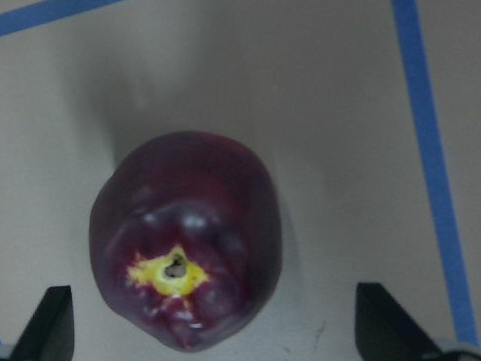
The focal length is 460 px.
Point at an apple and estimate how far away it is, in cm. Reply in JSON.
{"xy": [189, 242], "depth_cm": 15.9}
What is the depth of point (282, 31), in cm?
20.4
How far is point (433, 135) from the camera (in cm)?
20.6
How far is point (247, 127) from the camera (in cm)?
21.4
